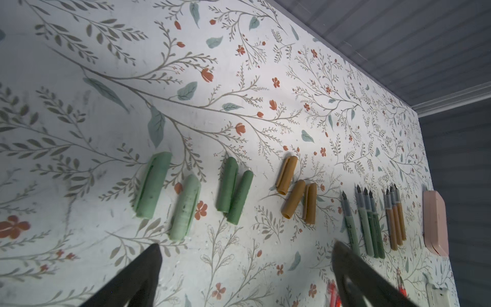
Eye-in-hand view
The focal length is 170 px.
1. What side-to-side motion aligns the claw with the pen cap at (285, 177)? Give it in centimetres. Use a full sentence.
The side-to-side move that centers the gripper on the pen cap at (285, 177) is 5.6 cm right.
2. How far in the gripper's pointing direction does the pen cap at (285, 177) lie beyond the fingertips? Give it in centimetres. Use a full sentence.
Counting only the direction the gripper points, the pen cap at (285, 177) is ahead of the jaw tips by 13.6 cm.
